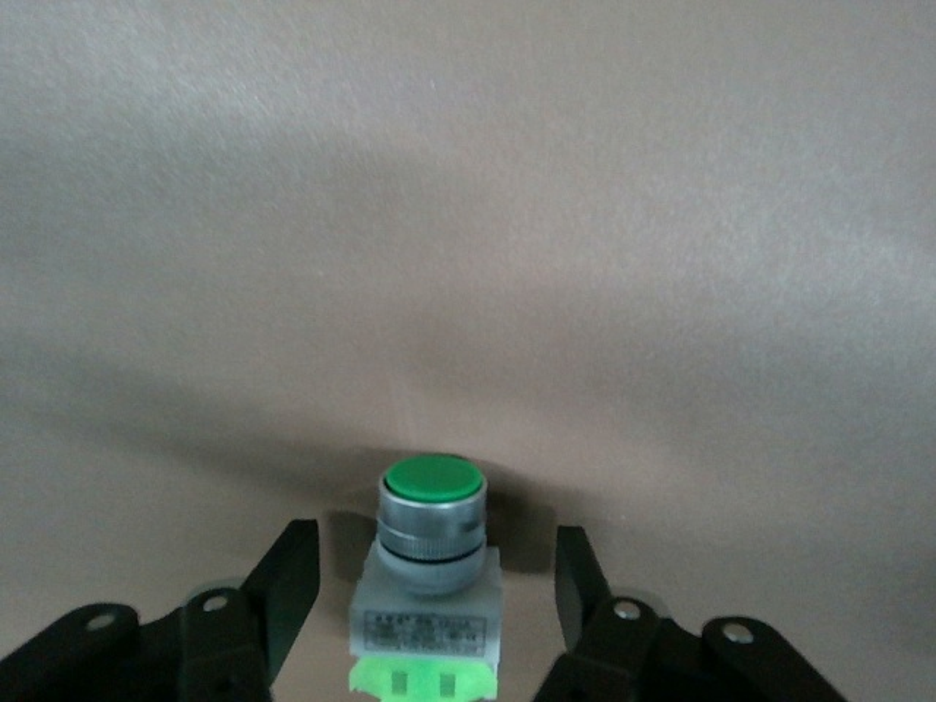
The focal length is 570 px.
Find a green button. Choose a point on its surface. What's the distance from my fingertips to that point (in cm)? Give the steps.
Where the fingertips would meet: at (437, 571), depth ~ 16.4 cm
Green button: at (420, 478), depth ~ 13.8 cm
Forward = object depth - fingertip depth = 13.8 - 16.4 = -2.6 cm
Right of the fingertips ~ -0.2 cm
Down from the fingertips ~ -3.3 cm
Distance = sqrt(forward**2 + right**2 + down**2) = sqrt((-2.6)**2 + (-0.2)**2 + (-3.3)**2) = 4.2 cm
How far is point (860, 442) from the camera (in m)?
0.148
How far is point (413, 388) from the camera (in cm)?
14.9
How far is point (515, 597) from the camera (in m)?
0.162
